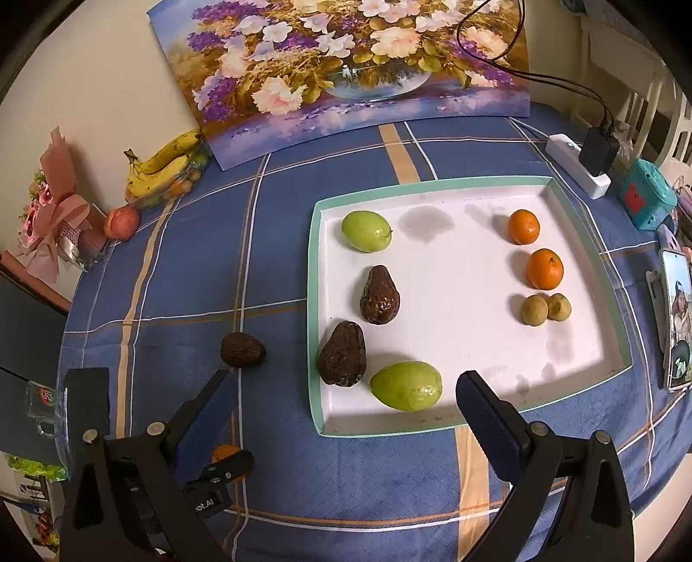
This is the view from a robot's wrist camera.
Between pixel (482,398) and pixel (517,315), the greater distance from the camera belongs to pixel (517,315).
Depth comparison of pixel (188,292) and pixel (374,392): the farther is pixel (188,292).
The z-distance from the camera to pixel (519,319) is 7.9 inches.
